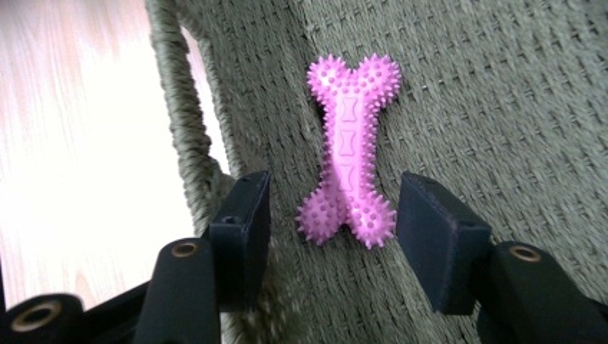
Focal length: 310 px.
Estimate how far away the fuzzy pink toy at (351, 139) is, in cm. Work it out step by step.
Physical size ≈ 9.2 cm
Edge pixels: (345, 222), (357, 69)
Apparent size = sqrt((357 - 345)^2 + (222 - 69)^2) = 153 px
Depth = focal length * physical size / apparent size = 310 * 9.2 / 153 = 18.6 cm
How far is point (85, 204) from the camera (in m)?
0.248
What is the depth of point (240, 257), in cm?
7.1
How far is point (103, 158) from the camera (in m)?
0.252
